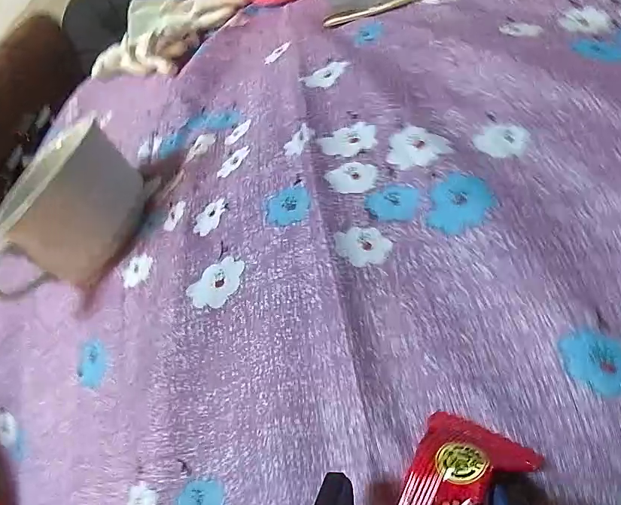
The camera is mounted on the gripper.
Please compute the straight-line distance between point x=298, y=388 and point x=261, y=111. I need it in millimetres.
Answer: 174
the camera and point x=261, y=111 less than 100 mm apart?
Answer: no
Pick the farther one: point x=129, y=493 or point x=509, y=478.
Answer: point x=129, y=493
